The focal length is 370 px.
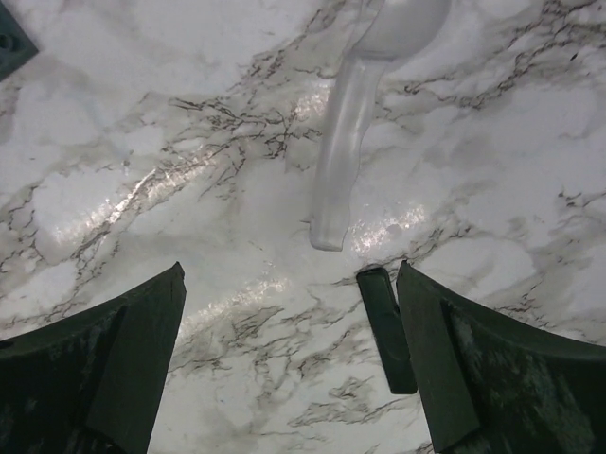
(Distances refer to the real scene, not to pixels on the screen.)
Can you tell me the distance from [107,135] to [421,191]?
0.206 meters

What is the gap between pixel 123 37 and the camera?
0.221 metres

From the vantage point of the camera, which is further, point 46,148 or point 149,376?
point 46,148

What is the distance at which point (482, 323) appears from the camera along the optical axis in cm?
9.0

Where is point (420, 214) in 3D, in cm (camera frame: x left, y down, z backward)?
(-7.8, -1.0, -25.0)

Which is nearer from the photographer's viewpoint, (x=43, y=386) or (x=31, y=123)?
(x=43, y=386)

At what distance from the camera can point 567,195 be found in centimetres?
24.9

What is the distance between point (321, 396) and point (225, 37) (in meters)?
0.258

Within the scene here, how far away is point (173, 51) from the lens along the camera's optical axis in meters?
0.223

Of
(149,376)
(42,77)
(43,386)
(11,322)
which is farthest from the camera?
(11,322)

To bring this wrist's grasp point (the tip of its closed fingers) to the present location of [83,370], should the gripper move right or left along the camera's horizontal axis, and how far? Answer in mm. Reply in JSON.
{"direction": "left", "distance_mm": 43}

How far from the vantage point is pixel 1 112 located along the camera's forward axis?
0.752 ft

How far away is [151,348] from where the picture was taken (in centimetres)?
11.7

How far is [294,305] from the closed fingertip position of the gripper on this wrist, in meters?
0.121

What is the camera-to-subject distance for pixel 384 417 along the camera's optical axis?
0.289 m

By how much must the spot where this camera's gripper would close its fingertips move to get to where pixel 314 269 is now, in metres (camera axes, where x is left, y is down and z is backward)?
(-0.012, 0.008, -0.109)

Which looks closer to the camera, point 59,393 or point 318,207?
point 59,393

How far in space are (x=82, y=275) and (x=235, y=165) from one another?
0.133m

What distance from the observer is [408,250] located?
0.840ft

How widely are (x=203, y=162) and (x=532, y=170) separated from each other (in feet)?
0.711

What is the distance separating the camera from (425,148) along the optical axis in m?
0.240

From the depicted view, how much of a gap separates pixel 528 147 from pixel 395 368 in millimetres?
177

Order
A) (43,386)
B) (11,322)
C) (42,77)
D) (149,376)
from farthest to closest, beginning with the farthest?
(11,322) > (42,77) > (149,376) > (43,386)

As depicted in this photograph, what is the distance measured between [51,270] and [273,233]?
0.156 meters

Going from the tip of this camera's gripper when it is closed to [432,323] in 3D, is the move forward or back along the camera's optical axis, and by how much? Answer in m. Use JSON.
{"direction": "back", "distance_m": 0.039}

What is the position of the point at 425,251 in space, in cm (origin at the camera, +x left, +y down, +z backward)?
(-8.3, 1.5, -25.7)

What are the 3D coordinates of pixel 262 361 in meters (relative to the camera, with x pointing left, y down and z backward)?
(0.032, 0.098, -0.275)
